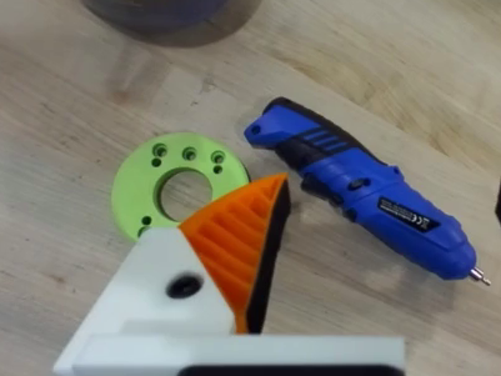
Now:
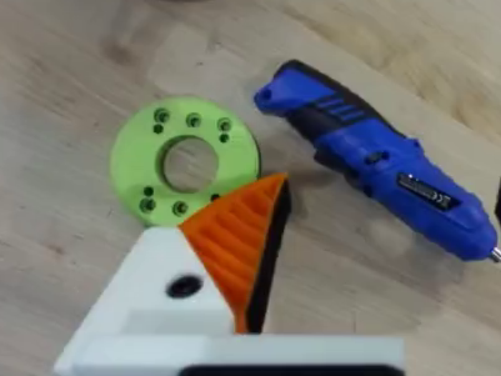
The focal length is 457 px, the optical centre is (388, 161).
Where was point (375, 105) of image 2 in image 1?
[357, 136]
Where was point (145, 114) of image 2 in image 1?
[144, 149]
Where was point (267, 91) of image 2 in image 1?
[257, 126]
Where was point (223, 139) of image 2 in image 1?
[216, 170]
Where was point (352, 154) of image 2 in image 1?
[337, 181]
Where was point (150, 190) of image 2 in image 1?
[148, 219]
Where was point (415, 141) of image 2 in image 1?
[395, 168]
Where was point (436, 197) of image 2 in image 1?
[416, 220]
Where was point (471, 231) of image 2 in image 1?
[451, 251]
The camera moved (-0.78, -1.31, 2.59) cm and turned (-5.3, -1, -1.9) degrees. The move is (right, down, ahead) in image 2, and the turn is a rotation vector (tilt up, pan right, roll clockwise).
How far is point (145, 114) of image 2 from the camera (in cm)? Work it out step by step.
In image 1: (144, 149)
Lens distortion: small
Corrected for the turn = (144, 149) rotated by (5.3, 1, 1.9) degrees = (154, 99)
Disparity in y = 99 - 114 = -15 px
Pixels from centre = 99 - 161 = -62 px
Depth = (focal length · move down - pixels from centre · move ahead) / disparity = (457 · (-1.31) - (-62) · 2.59) / (-15) = (-598.67 - (-160.58)) / (-15) = -438.09 / (-15) = 29.2 cm
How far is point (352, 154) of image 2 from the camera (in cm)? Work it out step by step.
In image 1: (337, 181)
Lens distortion: small
Corrected for the turn = (337, 181) rotated by (5.3, 1, 1.9) degrees = (345, 137)
Disparity in y = 137 - 154 = -17 px
Pixels from centre = 137 - 161 = -24 px
Depth = (focal length · move down - pixels from centre · move ahead) / disparity = (457 · (-1.31) - (-24) · 2.59) / (-17) = (-598.67 - (-62.16)) / (-17) = -536.51 / (-17) = 31.6 cm
